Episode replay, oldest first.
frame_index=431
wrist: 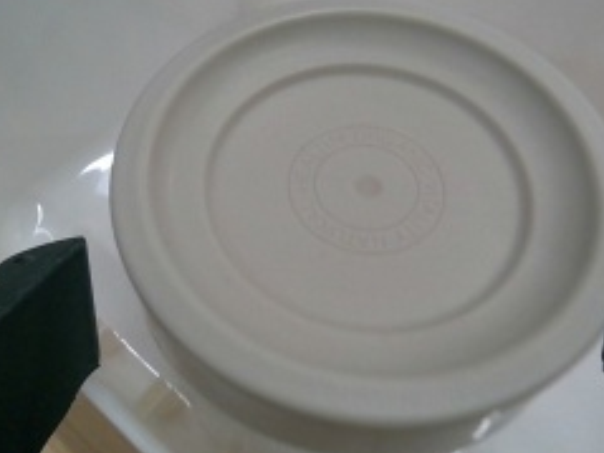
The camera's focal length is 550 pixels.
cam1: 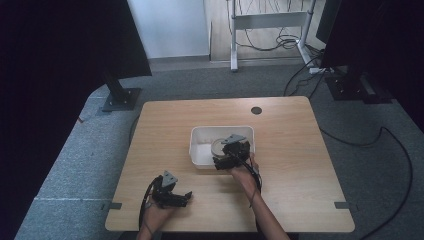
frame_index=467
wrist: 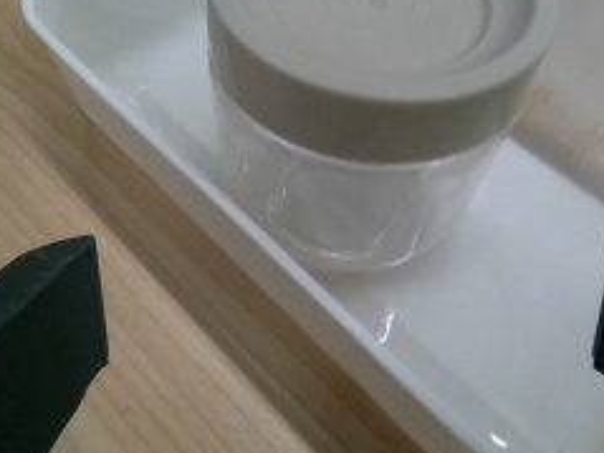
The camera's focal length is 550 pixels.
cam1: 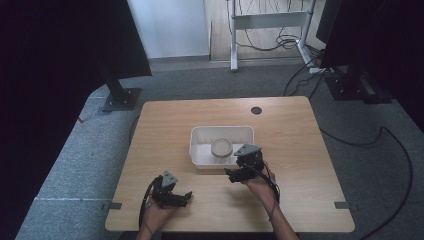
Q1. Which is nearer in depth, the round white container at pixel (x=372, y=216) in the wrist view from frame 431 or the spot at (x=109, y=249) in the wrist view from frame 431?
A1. round white container at pixel (x=372, y=216) in the wrist view from frame 431

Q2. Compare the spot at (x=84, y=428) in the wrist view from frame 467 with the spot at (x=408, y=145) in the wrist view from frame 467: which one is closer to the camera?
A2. spot at (x=408, y=145) in the wrist view from frame 467

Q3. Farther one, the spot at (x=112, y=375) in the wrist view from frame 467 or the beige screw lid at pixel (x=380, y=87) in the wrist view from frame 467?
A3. spot at (x=112, y=375) in the wrist view from frame 467

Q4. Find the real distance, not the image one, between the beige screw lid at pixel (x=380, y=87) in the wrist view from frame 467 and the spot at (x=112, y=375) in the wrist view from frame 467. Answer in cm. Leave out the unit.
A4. 12

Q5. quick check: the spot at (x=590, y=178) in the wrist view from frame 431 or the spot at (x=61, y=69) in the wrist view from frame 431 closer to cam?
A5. spot at (x=590, y=178) in the wrist view from frame 431

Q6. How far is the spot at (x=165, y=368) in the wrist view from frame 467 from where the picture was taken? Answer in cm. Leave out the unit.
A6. 17

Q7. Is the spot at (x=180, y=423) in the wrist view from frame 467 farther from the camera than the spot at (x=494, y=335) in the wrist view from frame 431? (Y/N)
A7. Y.

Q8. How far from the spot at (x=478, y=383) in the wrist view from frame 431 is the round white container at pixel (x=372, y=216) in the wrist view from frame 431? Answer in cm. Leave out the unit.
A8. 3

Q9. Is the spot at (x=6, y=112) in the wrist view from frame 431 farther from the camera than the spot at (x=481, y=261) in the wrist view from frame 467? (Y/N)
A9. N.

